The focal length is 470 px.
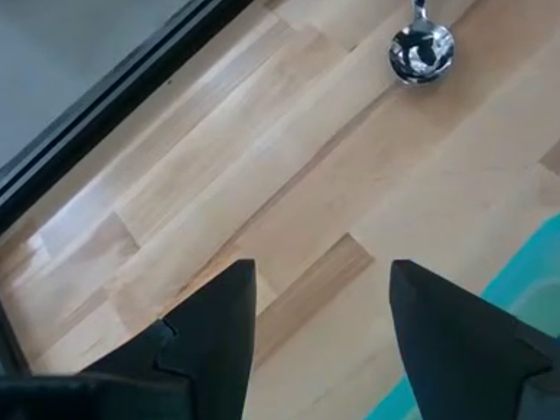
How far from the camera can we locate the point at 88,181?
1.116 ft

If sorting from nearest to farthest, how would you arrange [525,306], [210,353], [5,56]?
[210,353]
[525,306]
[5,56]

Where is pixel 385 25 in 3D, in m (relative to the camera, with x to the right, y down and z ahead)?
(0.069, -0.120, 0.304)

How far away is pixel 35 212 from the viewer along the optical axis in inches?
13.61

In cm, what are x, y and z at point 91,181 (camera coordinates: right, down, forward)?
(-13.6, -2.1, 33.9)

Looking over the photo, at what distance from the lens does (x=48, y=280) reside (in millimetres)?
319

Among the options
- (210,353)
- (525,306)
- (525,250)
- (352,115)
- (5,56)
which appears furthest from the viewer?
(5,56)

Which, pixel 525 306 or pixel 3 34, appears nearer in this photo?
pixel 525 306

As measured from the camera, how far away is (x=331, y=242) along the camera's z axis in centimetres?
26.4

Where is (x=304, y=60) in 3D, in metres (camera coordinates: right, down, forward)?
(0.016, -0.101, 0.315)

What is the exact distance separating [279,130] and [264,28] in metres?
0.088

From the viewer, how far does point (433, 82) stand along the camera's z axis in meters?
0.278

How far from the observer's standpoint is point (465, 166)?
0.254 m

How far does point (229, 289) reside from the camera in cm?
8.8

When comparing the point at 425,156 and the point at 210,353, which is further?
the point at 425,156

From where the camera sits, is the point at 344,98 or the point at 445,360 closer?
the point at 445,360

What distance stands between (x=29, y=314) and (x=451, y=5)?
340mm

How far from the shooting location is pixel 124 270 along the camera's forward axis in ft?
0.992

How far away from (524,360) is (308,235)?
209 mm

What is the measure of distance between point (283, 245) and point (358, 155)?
6.9cm

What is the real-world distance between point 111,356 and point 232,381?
0.024 m

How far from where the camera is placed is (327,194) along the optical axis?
27.5 centimetres
